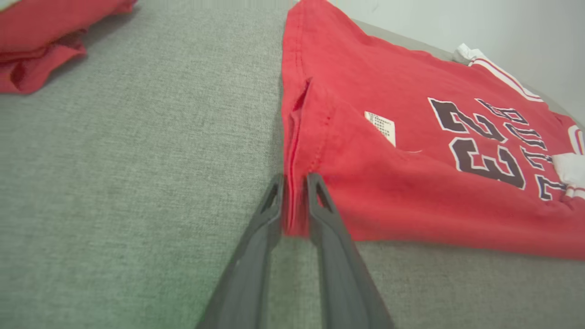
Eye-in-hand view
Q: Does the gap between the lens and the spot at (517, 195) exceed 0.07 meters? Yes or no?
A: Yes.
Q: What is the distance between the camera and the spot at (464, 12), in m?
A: About 0.507 meters.
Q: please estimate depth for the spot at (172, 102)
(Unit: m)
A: About 0.136 meters.
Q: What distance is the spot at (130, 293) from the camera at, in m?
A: About 0.087 meters.
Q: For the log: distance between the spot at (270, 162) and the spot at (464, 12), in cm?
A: About 68.7 centimeters.
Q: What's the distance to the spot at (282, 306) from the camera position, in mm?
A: About 98 millimeters.
